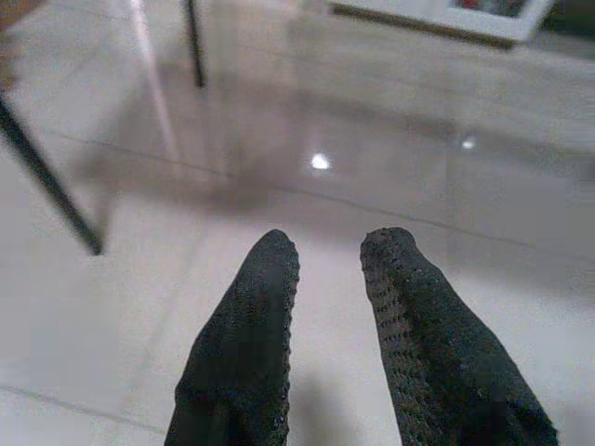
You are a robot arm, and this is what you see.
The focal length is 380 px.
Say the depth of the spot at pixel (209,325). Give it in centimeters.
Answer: 6.7
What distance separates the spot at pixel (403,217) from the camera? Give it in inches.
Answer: 32.8
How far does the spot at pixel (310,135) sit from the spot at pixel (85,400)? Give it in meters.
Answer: 0.709
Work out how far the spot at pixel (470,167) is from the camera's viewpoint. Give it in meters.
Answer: 0.922
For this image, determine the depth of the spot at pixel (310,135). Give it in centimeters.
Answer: 94.1
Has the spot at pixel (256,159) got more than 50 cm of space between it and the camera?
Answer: Yes
